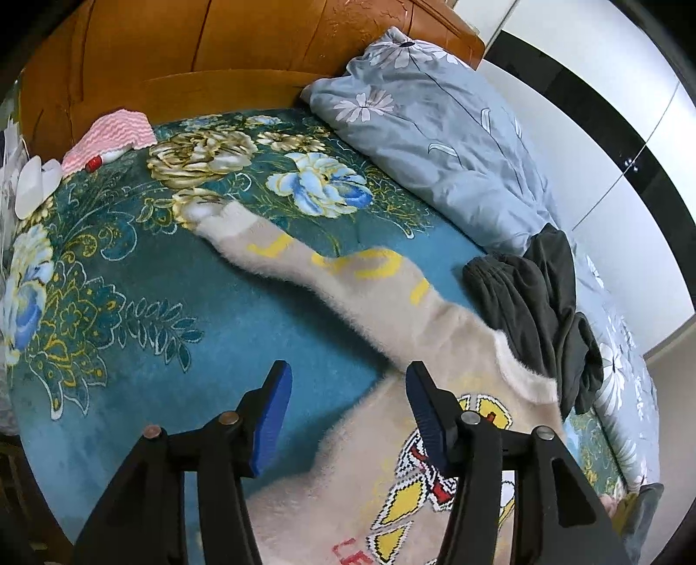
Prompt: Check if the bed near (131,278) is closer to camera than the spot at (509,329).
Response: yes

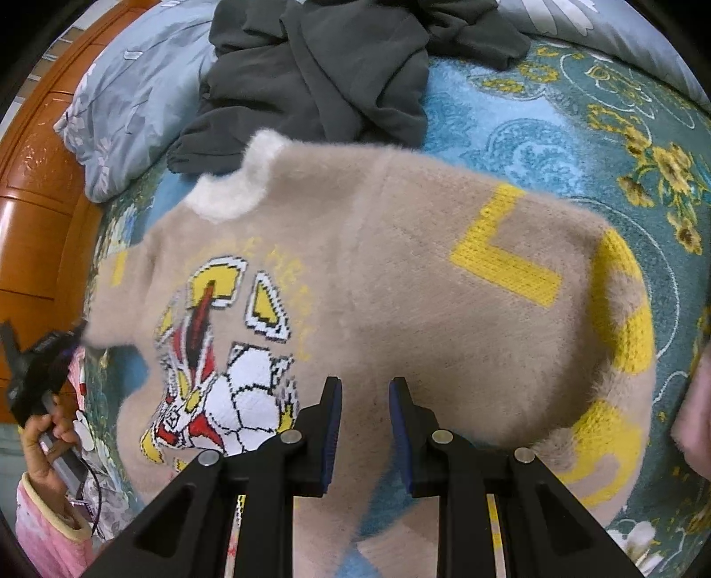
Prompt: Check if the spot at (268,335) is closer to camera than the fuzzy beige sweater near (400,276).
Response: no

